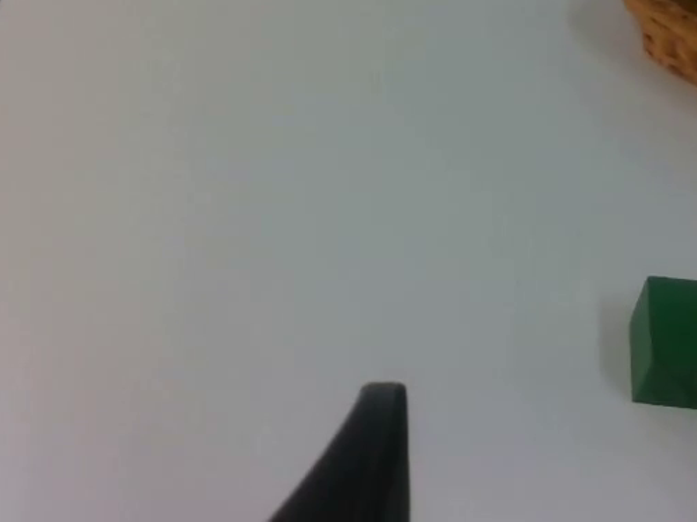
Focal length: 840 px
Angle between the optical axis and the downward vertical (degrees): 35 degrees
